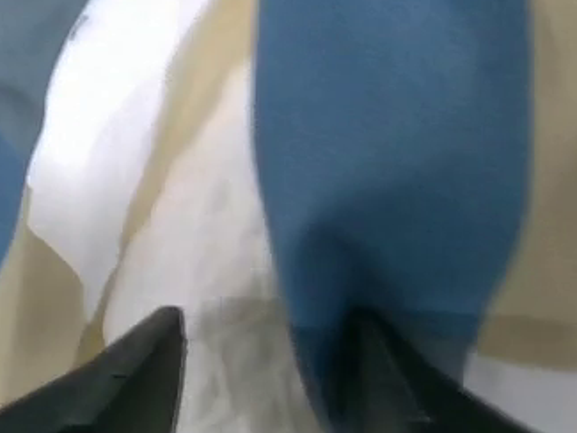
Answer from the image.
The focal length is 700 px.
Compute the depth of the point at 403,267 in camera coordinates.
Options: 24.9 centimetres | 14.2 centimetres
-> 14.2 centimetres
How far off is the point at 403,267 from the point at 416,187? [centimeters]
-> 1.7 centimetres
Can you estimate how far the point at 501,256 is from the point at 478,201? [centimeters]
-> 1.2 centimetres
